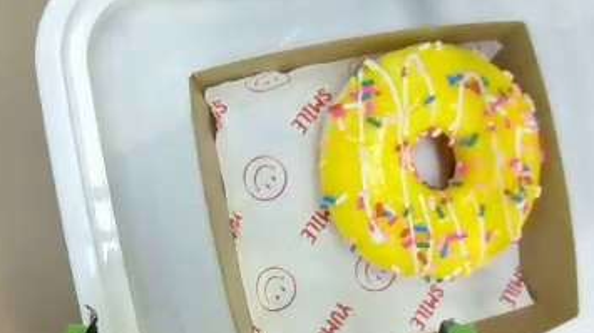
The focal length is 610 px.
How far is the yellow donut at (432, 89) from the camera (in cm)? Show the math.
Real span ≈ 9.0 cm
Edge pixels: (413, 275), (451, 46)
Apparent span = √((451 − 413)² + (275 − 46)²) = 232 px
Distance = focal length × real span / apparent span = 610 × 9.0 / 232 = 23.7 cm
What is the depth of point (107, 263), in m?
0.213
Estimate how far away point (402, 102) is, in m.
0.217
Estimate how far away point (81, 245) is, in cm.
21.0
